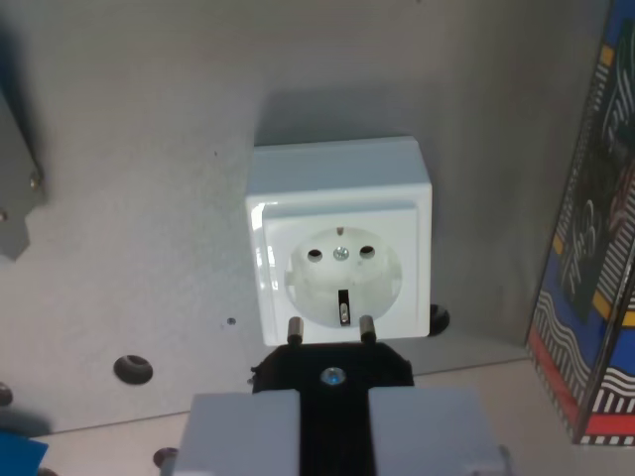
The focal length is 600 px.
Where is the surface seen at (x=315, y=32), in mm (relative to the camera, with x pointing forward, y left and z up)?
(213, 2, 75)

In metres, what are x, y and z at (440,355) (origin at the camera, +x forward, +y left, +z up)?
(0.282, -0.056, -0.052)

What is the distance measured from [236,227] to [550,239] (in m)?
0.131

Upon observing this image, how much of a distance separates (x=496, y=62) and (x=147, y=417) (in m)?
0.226

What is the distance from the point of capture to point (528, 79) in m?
0.222

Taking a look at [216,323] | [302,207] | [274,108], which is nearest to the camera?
[302,207]

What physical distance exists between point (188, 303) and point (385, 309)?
9.8 centimetres

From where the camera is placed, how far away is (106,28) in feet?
0.692

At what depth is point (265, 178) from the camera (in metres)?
0.206

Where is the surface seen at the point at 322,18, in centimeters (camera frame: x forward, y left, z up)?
(21.0, -0.1, 7.9)

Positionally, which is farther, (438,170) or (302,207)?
(438,170)

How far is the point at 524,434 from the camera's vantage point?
30.9 centimetres

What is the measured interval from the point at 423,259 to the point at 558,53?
3.61 inches

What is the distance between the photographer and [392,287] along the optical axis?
0.691ft

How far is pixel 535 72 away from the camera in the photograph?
0.221m

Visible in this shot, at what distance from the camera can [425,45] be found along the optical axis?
21.5 cm

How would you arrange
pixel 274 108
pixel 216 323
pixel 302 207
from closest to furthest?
pixel 302 207
pixel 274 108
pixel 216 323

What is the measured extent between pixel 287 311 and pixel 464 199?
8.8 cm

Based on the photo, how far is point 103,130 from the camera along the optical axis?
229 mm

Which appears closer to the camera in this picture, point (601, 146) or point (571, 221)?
point (601, 146)

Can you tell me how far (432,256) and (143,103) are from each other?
0.131m

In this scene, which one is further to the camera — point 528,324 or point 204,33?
point 528,324

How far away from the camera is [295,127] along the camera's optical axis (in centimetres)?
22.9
